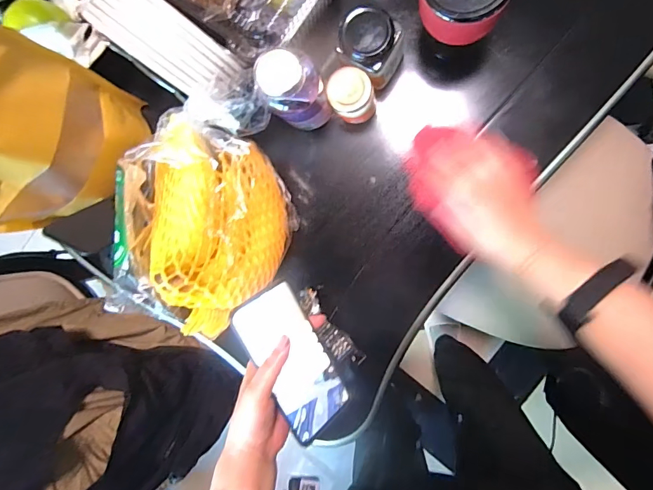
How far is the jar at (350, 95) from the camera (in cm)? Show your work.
Edge pixels: (351, 65), (351, 124)
True span across the view ~ 6.8 cm
Apparent span = 124 - 65 = 59 px
Focal length ~ 410 px
Depth = focal length * true span / apparent span = 410 * 6.8 / 59 = 47.3 cm
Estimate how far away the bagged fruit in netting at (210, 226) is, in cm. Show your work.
Edge pixels: (198, 125), (186, 334)
True span across the view ~ 23.0 cm
Apparent span = sqrt((198 - 186)**2 + (334 - 125)**2) = 209 px
Depth = focal length * true span / apparent span = 410 * 23.0 / 209 = 45.1 cm
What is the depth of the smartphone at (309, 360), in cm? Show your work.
Edge pixels: (257, 295), (329, 422)
True span across the view ~ 15.7 cm
Apparent span = sqrt((329 - 257)**2 + (422 - 295)**2) = 146 px
Depth = focal length * true span / apparent span = 410 * 15.7 / 146 = 44.1 cm
